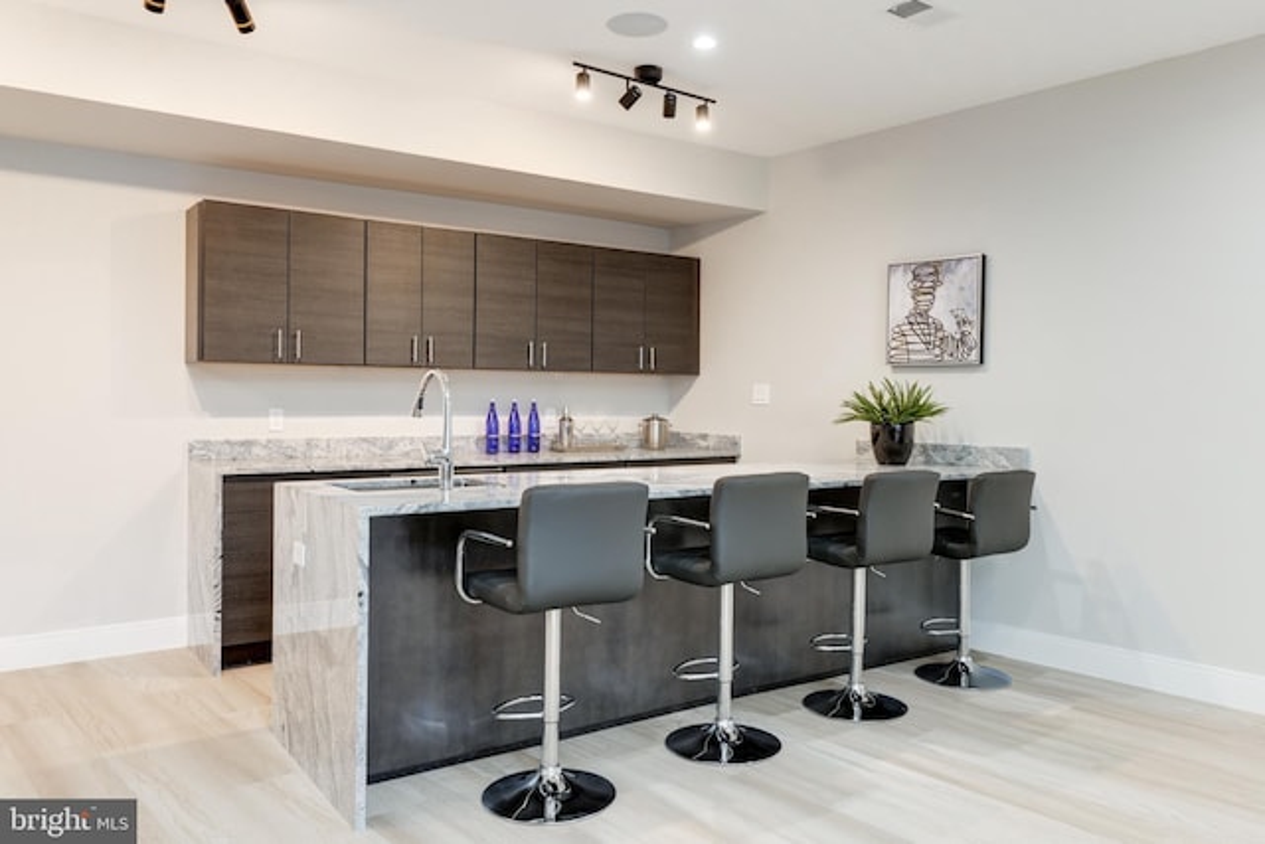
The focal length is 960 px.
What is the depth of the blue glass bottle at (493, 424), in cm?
566.4
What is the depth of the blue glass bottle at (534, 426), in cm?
580.9
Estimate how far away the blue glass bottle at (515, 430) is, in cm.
573.0
